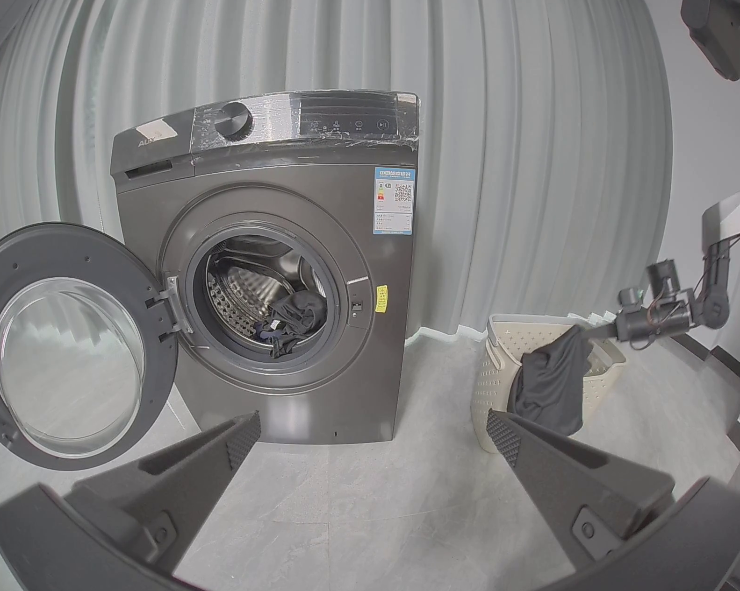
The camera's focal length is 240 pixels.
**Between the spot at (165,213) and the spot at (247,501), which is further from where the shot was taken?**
The spot at (247,501) is further away.

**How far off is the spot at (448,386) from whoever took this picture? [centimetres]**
Approximately 89.1 centimetres.

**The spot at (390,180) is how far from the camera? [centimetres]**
Estimated at 37.1 centimetres.

